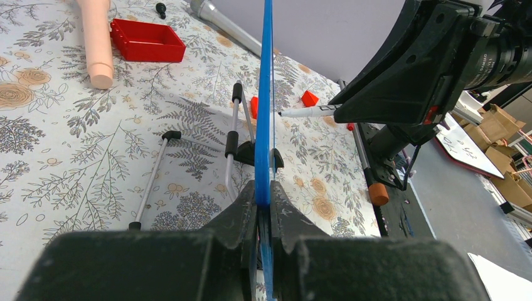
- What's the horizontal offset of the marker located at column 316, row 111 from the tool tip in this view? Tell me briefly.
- Around 4.8 centimetres to the right.
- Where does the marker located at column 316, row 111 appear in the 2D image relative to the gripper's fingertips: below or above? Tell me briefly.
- In the 2D image, the marker located at column 316, row 111 is above the gripper's fingertips.
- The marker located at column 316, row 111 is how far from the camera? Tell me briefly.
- Somewhere near 25.4 centimetres.
